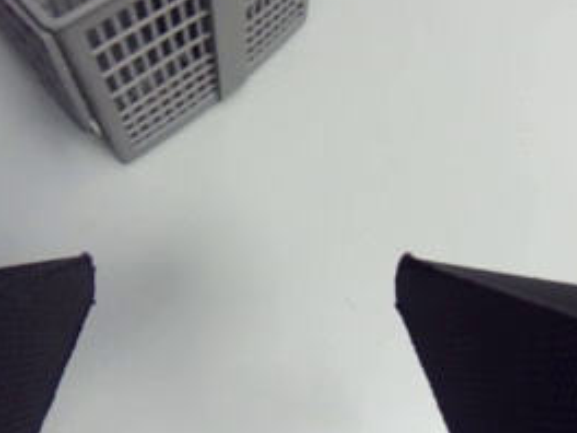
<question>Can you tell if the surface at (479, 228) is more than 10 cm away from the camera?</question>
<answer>Yes</answer>
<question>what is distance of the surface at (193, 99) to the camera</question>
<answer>Approx. 24.5 cm</answer>
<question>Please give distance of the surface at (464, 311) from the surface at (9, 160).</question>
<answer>Approx. 25.9 cm</answer>
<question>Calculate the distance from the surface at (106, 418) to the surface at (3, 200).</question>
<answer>Approx. 13.1 cm</answer>
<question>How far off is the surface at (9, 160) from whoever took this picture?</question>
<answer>Approx. 25.1 cm</answer>
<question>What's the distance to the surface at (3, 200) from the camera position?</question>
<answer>Approx. 24.3 cm</answer>
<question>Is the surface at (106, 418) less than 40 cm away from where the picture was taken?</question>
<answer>Yes</answer>
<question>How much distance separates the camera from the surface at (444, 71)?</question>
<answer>Approx. 28.6 cm</answer>
